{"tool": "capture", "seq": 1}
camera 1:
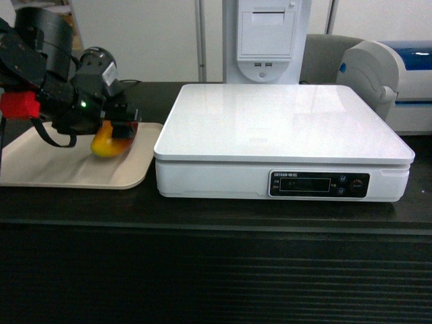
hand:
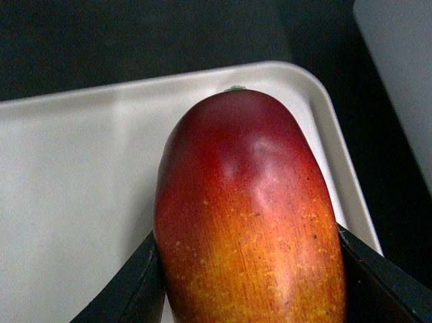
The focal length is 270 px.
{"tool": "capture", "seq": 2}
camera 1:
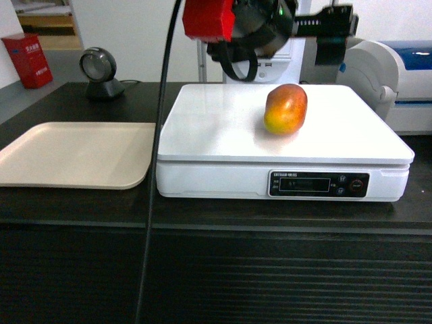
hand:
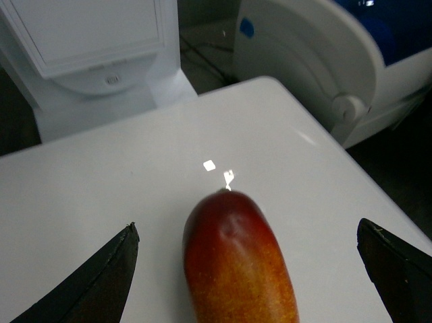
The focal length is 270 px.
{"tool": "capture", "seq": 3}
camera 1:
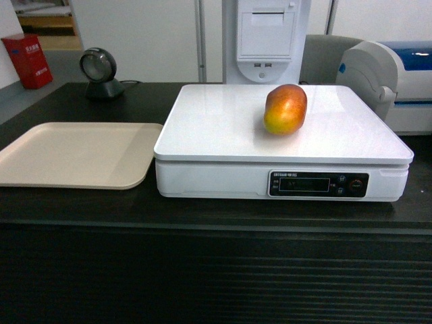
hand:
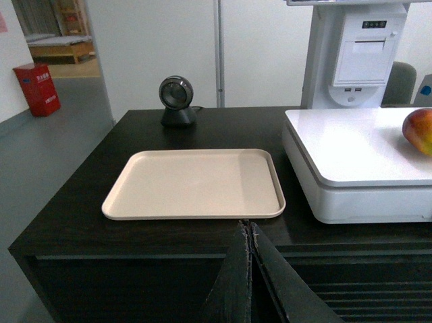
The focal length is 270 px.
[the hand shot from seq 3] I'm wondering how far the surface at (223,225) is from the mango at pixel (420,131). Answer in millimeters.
They're about 327 mm apart.
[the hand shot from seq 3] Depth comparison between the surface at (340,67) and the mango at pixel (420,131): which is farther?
The surface at (340,67), I'd say.
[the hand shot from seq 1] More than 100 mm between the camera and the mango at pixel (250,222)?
no
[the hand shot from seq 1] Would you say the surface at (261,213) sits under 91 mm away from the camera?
yes
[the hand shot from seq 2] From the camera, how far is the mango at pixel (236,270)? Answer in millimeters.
Close to 143 mm.
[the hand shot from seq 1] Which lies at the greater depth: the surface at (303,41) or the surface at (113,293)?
The surface at (303,41) is further.
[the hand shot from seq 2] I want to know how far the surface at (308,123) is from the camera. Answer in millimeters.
Somewhere near 288 mm.
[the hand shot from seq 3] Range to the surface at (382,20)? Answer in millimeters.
Its depth is about 544 mm.
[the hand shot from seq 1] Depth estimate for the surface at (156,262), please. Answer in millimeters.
It's about 78 mm away.
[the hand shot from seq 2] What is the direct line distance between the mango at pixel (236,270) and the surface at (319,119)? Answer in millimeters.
roughly 229 mm
